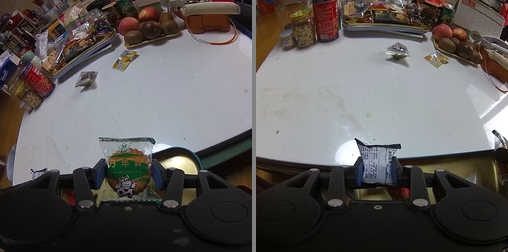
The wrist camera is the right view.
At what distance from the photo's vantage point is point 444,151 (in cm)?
26.4

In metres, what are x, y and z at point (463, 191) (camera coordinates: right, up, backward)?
(0.044, -0.035, -0.063)

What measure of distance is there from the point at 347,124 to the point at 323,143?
0.188 ft

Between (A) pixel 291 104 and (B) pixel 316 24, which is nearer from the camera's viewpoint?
(A) pixel 291 104

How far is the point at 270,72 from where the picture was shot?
0.30 meters

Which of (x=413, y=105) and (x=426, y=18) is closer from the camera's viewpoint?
(x=413, y=105)

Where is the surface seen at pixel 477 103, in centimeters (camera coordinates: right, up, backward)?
(26.9, 6.3, -34.0)

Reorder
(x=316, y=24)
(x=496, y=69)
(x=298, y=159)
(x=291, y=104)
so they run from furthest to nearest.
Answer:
(x=496, y=69) > (x=316, y=24) > (x=291, y=104) > (x=298, y=159)

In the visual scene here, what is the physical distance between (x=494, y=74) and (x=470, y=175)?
1.531 ft

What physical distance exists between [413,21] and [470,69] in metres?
0.26

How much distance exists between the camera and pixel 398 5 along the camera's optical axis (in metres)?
0.41

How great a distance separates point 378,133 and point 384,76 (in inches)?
5.85

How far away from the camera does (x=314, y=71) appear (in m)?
0.32

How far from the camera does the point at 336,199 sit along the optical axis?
0.06 meters

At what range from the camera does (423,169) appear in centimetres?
23.4

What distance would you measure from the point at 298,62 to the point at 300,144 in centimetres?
24.7

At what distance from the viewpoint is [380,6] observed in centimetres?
39.4

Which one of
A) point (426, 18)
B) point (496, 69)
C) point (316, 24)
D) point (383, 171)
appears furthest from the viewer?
point (426, 18)

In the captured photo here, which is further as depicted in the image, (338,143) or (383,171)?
(338,143)

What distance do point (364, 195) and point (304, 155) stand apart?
12.6 centimetres

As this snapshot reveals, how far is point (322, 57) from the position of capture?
34.4cm

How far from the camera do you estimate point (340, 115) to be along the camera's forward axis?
27.0cm

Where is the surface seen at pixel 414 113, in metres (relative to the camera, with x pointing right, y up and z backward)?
(0.067, 0.026, -0.293)
